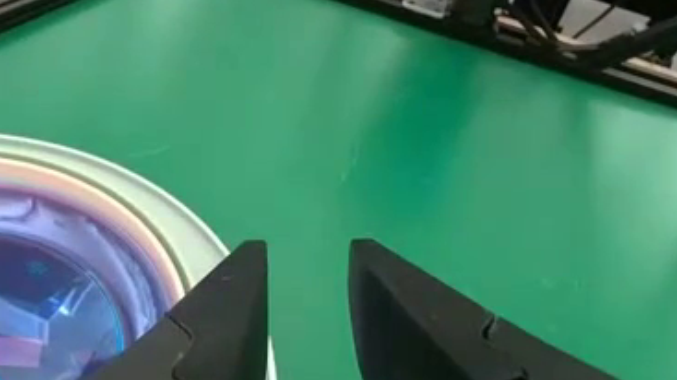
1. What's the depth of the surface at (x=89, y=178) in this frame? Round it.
About 27 cm from the camera.
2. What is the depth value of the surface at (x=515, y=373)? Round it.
Close to 6 cm.
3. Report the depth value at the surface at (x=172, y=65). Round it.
I'd say 47 cm.
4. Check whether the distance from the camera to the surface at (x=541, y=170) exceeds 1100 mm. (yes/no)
No.
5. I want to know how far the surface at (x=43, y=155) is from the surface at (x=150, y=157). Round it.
Roughly 10 cm.
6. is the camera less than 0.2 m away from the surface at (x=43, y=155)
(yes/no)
No.
